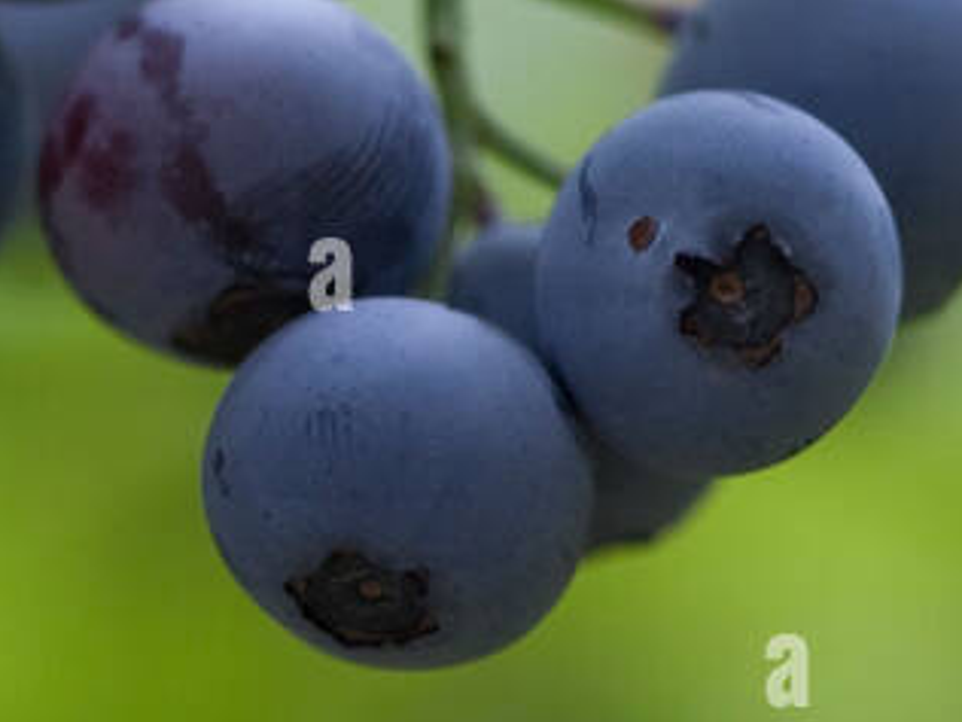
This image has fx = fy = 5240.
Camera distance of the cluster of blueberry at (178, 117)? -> approx. 14.2 cm
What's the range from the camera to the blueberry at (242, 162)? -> approx. 14.1 cm
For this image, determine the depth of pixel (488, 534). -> approx. 13.7 cm
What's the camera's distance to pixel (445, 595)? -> approx. 13.7 cm
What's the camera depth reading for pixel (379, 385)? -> approx. 13.6 cm
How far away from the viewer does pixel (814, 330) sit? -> approx. 13.7 cm
